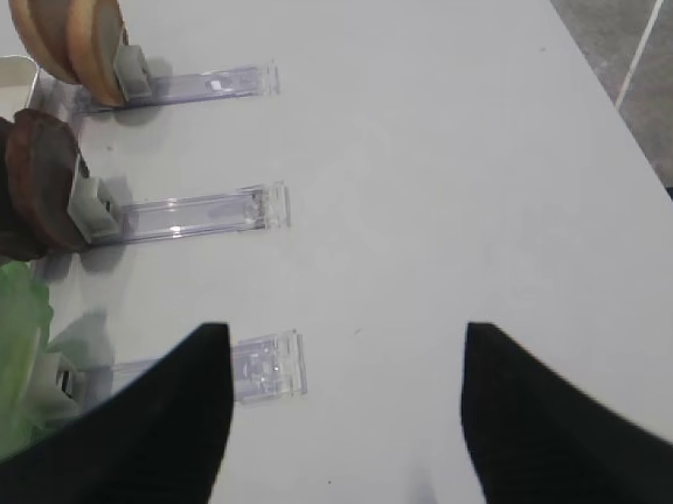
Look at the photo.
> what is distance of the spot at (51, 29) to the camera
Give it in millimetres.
approximately 428 millimetres
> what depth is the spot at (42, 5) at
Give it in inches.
approximately 16.6 inches
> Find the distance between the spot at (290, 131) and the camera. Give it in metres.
approximately 0.465 metres
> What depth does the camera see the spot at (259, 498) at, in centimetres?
approximately 30.3 centimetres
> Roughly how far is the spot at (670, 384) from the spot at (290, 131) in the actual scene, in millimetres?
approximately 319 millimetres
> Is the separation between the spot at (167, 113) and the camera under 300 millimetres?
nope
